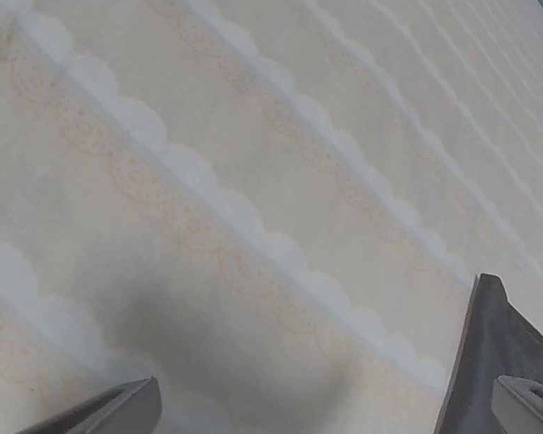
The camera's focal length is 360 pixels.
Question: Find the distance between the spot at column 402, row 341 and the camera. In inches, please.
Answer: 7.3 in

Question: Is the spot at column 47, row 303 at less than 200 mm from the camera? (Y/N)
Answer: Y

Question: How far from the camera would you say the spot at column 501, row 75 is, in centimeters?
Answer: 38.1 cm

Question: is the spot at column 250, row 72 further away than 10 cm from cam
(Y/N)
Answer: Y

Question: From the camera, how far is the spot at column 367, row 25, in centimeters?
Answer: 25.1 cm

